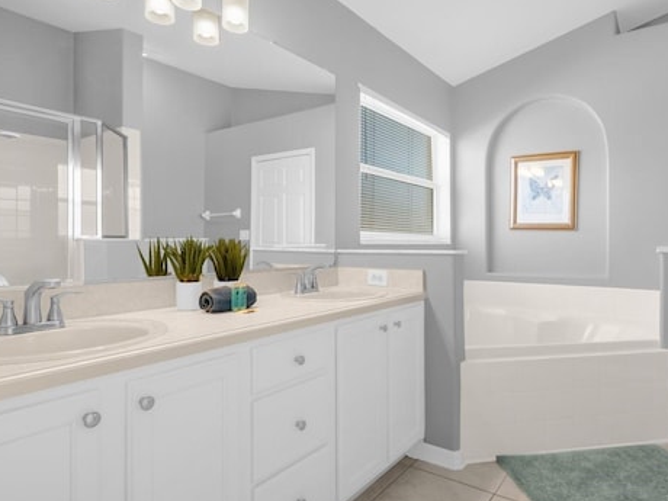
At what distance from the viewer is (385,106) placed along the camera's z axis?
3.18 metres

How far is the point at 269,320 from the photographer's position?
1.41m

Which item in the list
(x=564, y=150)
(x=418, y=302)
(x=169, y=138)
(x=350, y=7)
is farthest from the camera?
(x=564, y=150)

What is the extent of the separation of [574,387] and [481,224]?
1.88 metres

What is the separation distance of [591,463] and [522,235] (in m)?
2.03

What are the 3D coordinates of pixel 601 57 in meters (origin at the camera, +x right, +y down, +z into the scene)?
(2.02, -1.46, 3.27)

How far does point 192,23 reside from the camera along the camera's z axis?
1854 millimetres

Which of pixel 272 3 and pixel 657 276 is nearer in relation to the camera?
pixel 272 3

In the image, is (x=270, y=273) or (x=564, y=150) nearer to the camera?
(x=270, y=273)

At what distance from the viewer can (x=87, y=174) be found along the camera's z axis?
1.48 meters

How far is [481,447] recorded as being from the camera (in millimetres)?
2141

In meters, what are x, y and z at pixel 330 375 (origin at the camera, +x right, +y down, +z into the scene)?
(-0.01, 0.43, 1.60)

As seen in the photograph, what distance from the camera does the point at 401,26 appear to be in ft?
9.99

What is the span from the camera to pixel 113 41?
1581 mm

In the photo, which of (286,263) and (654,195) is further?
(654,195)

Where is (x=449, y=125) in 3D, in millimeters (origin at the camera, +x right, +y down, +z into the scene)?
(1038, -1113, 3994)

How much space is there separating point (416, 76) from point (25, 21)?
8.81ft

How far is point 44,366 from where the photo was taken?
0.92m

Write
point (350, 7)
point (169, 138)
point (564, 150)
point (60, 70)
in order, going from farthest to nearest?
point (564, 150)
point (350, 7)
point (169, 138)
point (60, 70)

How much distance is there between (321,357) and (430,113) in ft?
8.92

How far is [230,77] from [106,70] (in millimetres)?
560

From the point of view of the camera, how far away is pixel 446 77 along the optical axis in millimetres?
3858

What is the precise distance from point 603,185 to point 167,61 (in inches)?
122
